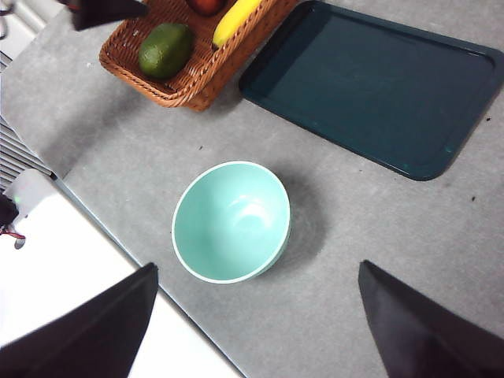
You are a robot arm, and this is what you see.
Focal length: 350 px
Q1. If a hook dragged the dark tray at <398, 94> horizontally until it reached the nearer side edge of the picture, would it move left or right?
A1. Right.

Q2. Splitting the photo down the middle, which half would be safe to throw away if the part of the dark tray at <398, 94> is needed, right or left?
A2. Left.

